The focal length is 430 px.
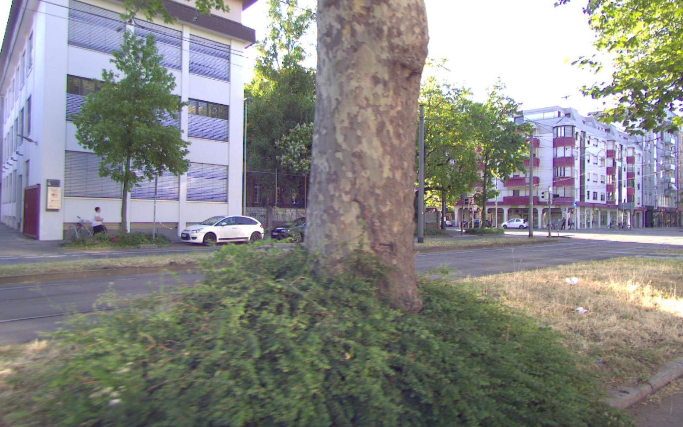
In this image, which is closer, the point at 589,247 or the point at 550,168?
the point at 589,247

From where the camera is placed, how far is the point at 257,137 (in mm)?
34991

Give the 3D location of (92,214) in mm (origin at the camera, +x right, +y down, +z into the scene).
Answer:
(-11389, 46, 18830)

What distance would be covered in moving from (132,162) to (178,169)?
6.87 feet

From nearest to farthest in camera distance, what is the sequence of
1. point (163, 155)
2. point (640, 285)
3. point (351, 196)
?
point (351, 196), point (640, 285), point (163, 155)

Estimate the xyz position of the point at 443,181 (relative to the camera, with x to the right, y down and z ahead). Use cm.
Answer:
(835, -254, 3545)

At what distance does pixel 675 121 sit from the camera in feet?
32.6

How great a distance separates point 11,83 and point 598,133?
79.5 metres

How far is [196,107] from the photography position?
84.5ft

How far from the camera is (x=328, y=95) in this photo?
320 cm

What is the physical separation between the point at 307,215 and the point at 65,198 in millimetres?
22002

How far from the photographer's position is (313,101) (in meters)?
3.40

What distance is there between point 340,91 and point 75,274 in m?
9.09

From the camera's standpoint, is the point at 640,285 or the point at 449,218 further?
the point at 449,218

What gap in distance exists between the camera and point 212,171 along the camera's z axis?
26.2 meters

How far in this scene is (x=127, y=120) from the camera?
59.8ft

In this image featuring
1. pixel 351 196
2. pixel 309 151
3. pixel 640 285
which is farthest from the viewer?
pixel 640 285

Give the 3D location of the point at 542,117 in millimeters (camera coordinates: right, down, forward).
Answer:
(30028, -13852, 65343)

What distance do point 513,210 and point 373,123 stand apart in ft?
243

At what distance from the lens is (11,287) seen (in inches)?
316

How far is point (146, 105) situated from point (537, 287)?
1637cm

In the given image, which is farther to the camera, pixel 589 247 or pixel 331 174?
pixel 589 247

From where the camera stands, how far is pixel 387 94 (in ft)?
10.2
